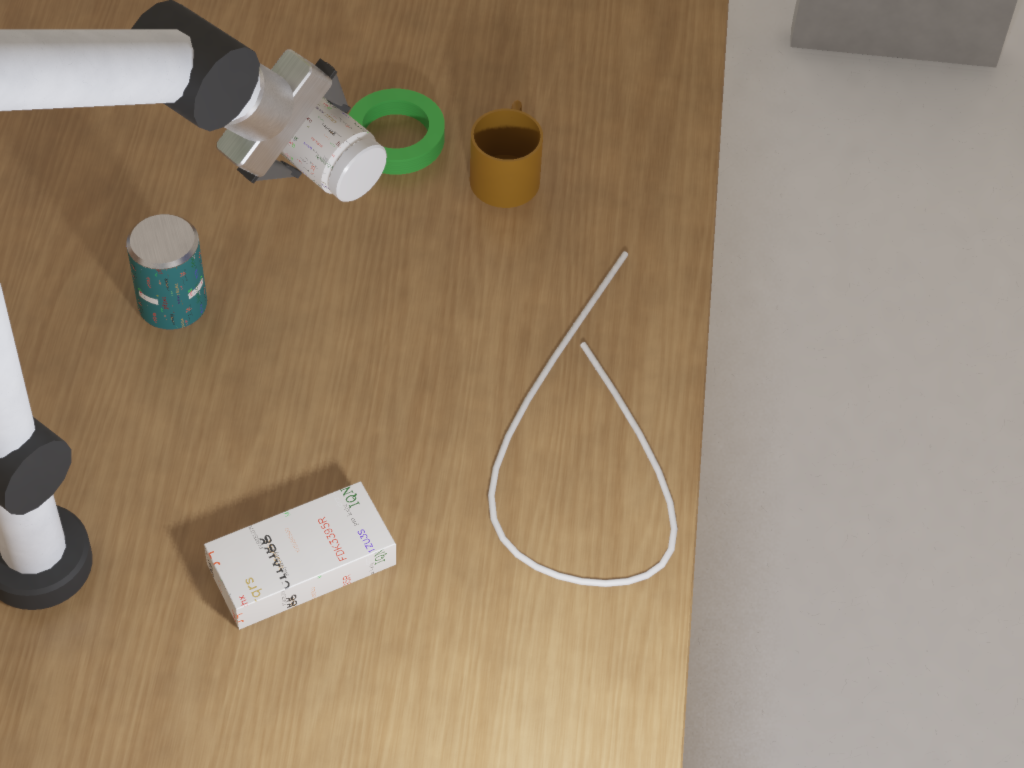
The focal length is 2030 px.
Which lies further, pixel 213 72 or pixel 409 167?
pixel 409 167

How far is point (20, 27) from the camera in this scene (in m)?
2.42

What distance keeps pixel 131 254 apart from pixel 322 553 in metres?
0.38

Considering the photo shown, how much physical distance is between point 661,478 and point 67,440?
0.61m

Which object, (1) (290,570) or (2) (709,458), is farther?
(2) (709,458)

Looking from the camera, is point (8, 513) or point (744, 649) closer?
point (8, 513)

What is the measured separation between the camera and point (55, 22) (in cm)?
242.7

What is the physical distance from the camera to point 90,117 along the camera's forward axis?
233.8cm

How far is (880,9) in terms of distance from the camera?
351.7 centimetres

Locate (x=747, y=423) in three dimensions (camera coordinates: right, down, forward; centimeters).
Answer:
(36.3, 6.1, 312.7)

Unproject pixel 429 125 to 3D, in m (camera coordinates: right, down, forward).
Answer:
(-0.094, -0.295, 2.316)

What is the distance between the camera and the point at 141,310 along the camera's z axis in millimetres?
2152

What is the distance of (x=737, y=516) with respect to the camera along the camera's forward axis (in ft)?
9.93

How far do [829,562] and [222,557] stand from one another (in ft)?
4.19

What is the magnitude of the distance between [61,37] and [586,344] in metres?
0.77

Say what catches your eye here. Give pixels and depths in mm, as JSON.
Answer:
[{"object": "mug", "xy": [506, 157], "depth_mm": 2318}]

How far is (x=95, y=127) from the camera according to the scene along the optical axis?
2329mm

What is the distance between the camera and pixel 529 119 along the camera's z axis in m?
2.26
